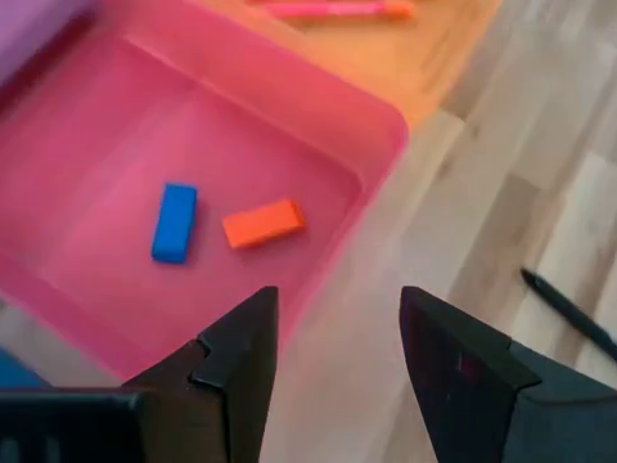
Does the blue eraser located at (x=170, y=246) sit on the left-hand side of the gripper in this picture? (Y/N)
Y
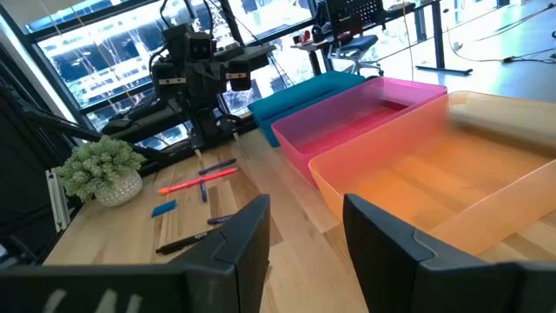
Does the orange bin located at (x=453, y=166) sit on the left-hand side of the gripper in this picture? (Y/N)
N
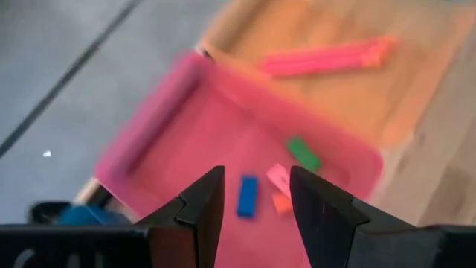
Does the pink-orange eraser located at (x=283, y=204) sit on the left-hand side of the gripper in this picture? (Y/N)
N
